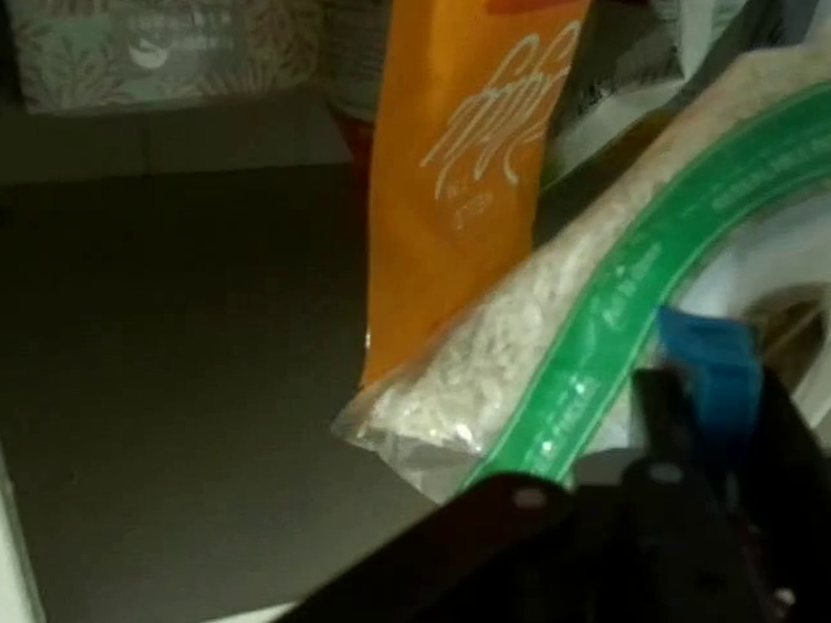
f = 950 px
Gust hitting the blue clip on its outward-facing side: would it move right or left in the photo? left
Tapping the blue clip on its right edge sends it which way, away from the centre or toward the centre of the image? toward the centre
